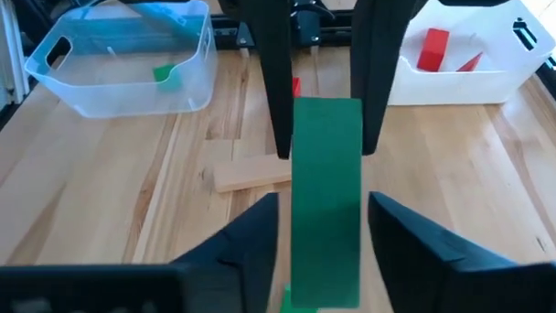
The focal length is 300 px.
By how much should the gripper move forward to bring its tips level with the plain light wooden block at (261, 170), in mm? 202
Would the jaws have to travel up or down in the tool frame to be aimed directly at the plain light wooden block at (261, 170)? down
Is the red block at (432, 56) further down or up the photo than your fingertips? up
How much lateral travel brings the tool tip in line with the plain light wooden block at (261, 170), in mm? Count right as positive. -52
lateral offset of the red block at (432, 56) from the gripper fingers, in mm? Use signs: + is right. +174
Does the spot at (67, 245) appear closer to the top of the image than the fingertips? no
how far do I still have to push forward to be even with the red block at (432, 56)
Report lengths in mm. 336
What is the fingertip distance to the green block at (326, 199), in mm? 10
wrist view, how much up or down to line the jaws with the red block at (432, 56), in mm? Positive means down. -38
